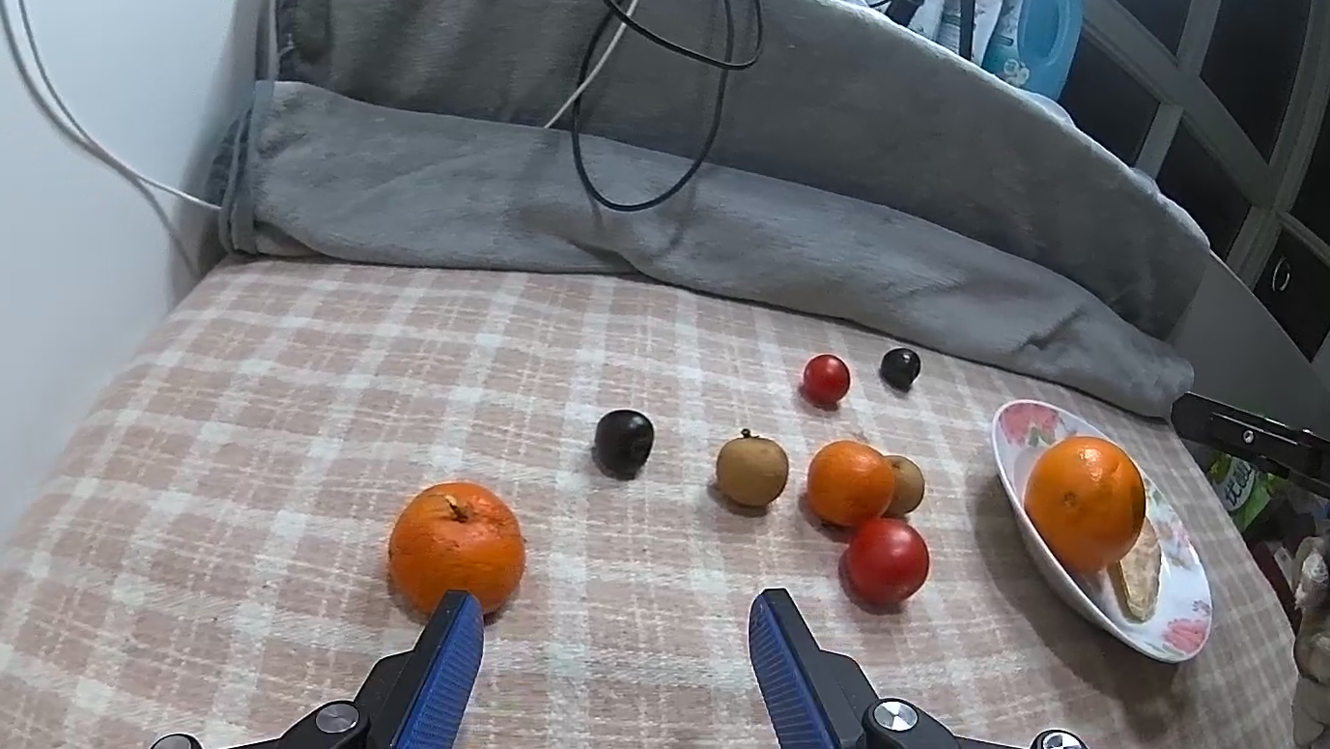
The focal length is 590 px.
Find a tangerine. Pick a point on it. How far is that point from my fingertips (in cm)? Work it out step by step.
Where the fingertips would meet: at (614, 600), depth ~ 13.1 cm
Tangerine: at (850, 483), depth ~ 21.5 cm
Forward = object depth - fingertip depth = 21.5 - 13.1 = 8.4 cm
Right of the fingertips ~ 9.1 cm
Down from the fingertips ~ -2.0 cm
Total distance = sqrt(forward**2 + right**2 + down**2) = sqrt(8.4**2 + 9.1**2 + (-2.0)**2) = 12.5 cm
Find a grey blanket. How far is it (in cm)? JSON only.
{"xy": [1054, 266], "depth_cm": 38.0}
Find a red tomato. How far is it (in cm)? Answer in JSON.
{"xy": [888, 554], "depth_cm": 19.4}
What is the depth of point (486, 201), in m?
0.307
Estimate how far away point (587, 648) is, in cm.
17.0
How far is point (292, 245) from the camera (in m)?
0.288
